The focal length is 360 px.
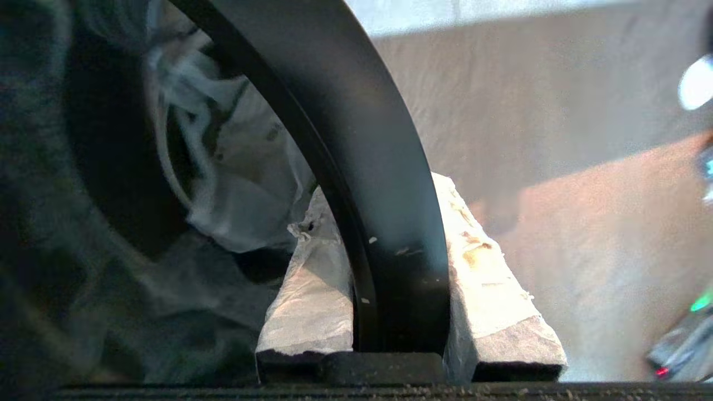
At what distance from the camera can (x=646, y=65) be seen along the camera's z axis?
0.948m

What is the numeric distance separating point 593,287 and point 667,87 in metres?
0.571

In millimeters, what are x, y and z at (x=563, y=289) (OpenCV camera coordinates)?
(535, 226, 936)

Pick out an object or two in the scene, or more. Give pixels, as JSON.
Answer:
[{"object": "crinkled white trash bag", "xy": [234, 167]}]

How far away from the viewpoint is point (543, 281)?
902 millimetres

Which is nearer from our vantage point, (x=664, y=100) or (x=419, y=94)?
(x=419, y=94)

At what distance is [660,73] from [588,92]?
270 millimetres

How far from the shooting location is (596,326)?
40.33 inches

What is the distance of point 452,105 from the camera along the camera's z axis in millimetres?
766

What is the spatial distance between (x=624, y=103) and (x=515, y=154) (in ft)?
1.230

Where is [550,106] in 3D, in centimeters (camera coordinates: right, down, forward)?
(45.6, -23.0, 85.6)

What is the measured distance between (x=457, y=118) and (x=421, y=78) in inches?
4.74

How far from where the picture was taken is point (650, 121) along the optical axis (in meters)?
0.970

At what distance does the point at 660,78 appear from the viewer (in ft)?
3.180

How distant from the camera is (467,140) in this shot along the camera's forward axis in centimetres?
78.0

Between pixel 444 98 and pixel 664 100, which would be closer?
pixel 444 98

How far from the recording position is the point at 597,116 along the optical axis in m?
0.911
